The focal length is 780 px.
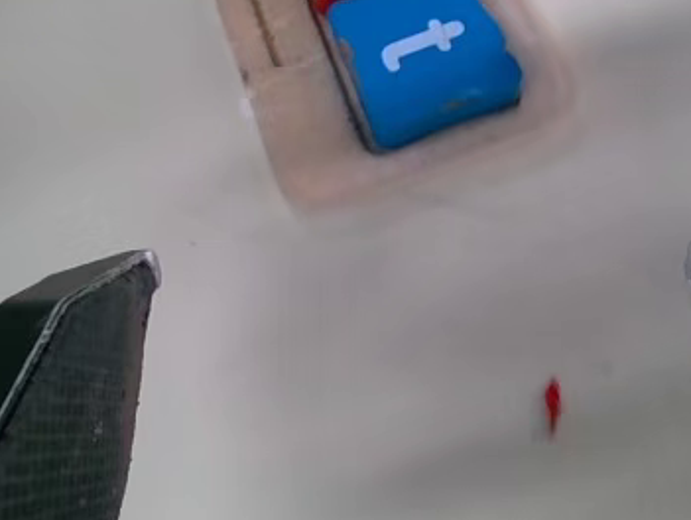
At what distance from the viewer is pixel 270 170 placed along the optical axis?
162mm

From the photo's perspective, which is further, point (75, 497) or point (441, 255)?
point (441, 255)

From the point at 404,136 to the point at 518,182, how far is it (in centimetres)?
2.4

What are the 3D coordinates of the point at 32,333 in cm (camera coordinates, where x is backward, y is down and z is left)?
(-7.1, 0.7, 2.8)

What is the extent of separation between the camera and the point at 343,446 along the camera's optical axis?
5.63 inches

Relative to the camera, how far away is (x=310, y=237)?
156mm

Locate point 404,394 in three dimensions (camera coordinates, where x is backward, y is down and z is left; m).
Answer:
(-0.145, 0.025, -0.011)

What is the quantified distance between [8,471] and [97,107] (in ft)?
0.402

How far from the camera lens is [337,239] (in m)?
0.155

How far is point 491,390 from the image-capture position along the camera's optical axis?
0.467 feet

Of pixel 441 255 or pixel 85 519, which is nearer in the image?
pixel 85 519

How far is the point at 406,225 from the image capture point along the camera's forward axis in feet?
0.505

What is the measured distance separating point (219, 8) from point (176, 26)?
0.011 metres

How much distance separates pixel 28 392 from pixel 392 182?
0.329 feet

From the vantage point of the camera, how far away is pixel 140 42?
174 mm

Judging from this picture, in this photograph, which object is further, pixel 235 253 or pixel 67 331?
pixel 235 253

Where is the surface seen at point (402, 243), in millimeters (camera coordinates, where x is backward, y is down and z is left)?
(-153, -3, -11)

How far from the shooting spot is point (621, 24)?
6.26 inches

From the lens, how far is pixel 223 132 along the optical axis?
0.543 feet
